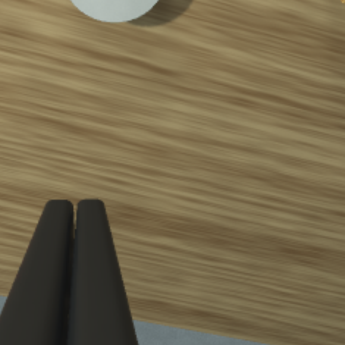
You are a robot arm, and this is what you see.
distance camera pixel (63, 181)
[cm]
48.2 cm

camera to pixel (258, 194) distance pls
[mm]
503 mm

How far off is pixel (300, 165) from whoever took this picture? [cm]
48.4 cm

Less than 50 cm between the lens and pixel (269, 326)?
No

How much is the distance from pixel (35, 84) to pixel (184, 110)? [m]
0.103 m

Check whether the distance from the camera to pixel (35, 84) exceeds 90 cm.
No

